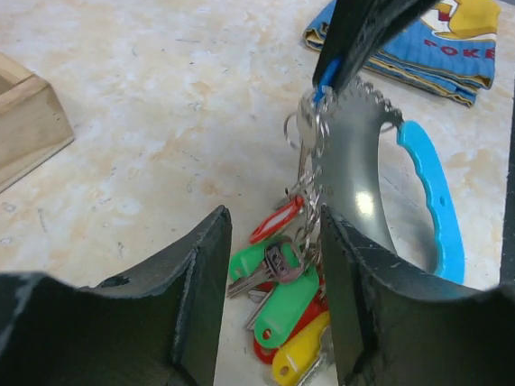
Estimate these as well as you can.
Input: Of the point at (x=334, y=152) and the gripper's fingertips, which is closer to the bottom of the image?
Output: the gripper's fingertips
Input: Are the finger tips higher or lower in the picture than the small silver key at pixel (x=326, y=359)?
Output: higher
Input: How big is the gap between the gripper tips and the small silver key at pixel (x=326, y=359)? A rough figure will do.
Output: 4 inches
